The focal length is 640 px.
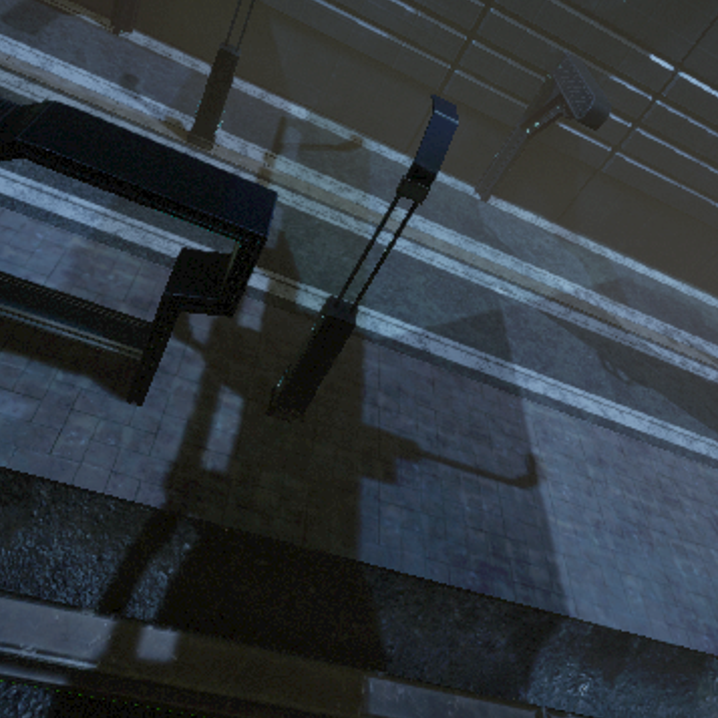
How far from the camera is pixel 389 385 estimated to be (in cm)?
1288

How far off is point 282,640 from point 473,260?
11683 millimetres

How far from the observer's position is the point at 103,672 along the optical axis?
7.80m

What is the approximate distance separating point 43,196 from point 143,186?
5.99 m

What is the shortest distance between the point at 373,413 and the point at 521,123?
12.0m

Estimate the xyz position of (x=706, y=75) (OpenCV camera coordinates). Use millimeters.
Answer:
(10434, -8535, 18935)

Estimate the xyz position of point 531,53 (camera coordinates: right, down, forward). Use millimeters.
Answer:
(5045, -8954, 18425)

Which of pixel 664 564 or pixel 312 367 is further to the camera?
pixel 664 564

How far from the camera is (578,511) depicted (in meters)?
12.8

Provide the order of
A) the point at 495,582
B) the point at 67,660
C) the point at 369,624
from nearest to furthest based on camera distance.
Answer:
the point at 67,660, the point at 369,624, the point at 495,582

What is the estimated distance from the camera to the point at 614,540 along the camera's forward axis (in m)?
12.7

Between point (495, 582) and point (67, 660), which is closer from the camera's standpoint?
point (67, 660)

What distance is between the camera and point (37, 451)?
8.81 meters

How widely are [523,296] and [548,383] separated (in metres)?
3.33

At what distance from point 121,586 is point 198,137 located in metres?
10.7

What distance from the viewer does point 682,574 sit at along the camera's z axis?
12969 millimetres

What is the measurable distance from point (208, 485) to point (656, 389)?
13.1 meters

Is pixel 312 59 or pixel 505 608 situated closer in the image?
pixel 505 608

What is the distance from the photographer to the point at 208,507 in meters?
9.38

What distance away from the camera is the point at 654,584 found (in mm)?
12418

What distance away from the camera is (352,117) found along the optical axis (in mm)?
20111

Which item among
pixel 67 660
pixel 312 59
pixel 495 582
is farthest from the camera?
pixel 312 59

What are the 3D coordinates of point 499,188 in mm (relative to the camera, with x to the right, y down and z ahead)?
(4788, -5856, 21680)
